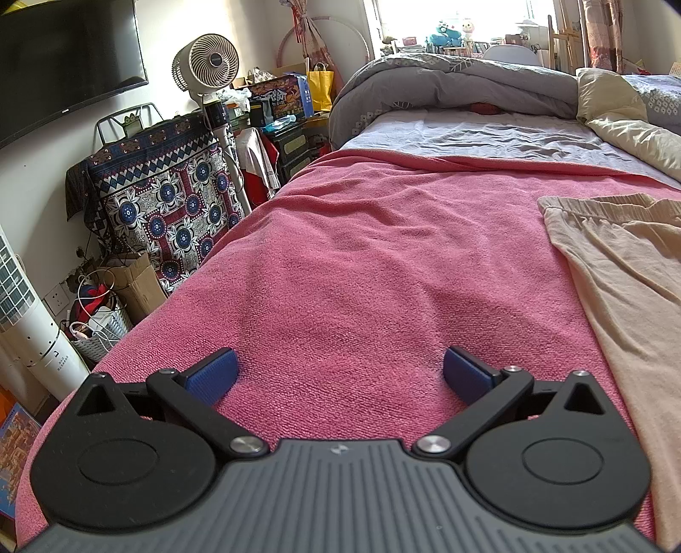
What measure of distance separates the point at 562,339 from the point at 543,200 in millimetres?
162

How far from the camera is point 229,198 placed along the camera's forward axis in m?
1.317

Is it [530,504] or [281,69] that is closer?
[530,504]

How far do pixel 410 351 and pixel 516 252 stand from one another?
0.382ft

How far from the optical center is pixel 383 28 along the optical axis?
86.83 inches

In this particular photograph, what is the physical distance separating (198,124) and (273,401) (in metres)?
1.313

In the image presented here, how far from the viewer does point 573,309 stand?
0.469ft

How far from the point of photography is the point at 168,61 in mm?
1109

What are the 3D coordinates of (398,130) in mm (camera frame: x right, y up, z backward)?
(114, 301, -597)

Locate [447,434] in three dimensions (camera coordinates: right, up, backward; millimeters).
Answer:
(24, -36, -63)

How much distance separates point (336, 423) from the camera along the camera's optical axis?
0.113m

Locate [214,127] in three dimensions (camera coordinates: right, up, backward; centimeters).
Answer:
(-53.4, 62.4, -114.5)

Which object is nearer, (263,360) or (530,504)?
(530,504)

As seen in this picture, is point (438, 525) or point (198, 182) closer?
point (438, 525)

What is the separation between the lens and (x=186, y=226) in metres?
1.112

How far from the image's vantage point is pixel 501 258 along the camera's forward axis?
0.632ft

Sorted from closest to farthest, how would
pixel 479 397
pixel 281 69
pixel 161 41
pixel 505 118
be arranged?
pixel 479 397, pixel 505 118, pixel 161 41, pixel 281 69

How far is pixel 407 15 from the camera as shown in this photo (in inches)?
81.84

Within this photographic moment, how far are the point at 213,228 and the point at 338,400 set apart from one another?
1.286 m

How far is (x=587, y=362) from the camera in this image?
0.113 meters

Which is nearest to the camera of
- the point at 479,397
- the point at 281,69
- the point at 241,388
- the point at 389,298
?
the point at 479,397

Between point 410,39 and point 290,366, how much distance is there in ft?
9.800

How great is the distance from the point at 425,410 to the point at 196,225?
1.240 meters
